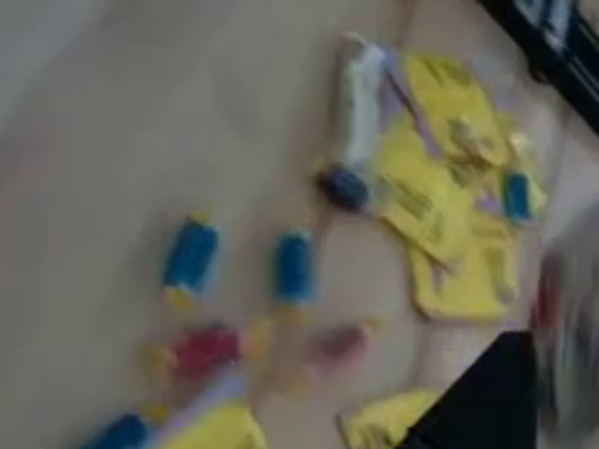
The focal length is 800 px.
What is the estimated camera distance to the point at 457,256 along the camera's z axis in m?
0.439

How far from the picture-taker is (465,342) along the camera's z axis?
0.438 m

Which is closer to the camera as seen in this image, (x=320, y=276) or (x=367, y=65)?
(x=320, y=276)

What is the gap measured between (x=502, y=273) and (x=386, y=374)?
0.353 ft

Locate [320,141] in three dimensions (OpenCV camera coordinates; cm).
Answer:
(1.2, -4.2, 41.6)

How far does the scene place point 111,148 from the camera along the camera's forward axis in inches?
13.50

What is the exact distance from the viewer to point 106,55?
1.165 feet

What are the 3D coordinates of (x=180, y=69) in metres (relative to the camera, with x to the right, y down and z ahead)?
(-0.050, -0.069, 0.375)

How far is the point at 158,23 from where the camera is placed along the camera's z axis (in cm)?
37.6

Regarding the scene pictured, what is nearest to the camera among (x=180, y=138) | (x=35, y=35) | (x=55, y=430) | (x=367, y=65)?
(x=55, y=430)

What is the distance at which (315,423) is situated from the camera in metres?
0.360

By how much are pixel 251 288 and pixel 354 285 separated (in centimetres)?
6.1

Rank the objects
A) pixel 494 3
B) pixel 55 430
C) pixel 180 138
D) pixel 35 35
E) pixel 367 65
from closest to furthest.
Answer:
pixel 55 430
pixel 35 35
pixel 180 138
pixel 367 65
pixel 494 3

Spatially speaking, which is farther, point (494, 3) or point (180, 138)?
point (494, 3)

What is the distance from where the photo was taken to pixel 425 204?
1.420ft

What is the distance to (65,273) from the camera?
31.5 cm

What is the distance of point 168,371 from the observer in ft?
1.061

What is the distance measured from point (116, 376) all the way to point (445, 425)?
0.254 metres

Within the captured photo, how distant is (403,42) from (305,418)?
0.790 feet

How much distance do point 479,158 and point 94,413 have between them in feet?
0.870

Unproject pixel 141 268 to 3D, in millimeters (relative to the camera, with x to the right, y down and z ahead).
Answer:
(-59, 17, 333)

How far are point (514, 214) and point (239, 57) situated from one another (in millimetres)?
196

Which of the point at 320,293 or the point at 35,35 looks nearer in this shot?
the point at 35,35
